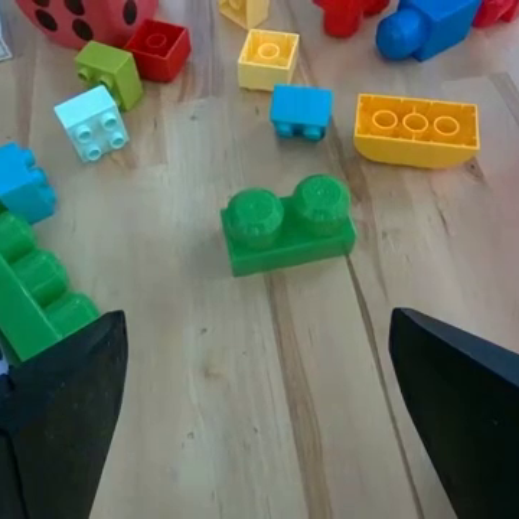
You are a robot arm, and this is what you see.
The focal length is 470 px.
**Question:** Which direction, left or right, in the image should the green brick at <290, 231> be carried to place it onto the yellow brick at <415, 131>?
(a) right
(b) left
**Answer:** (a)

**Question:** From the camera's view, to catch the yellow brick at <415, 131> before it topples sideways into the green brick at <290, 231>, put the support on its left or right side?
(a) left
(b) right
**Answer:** (a)

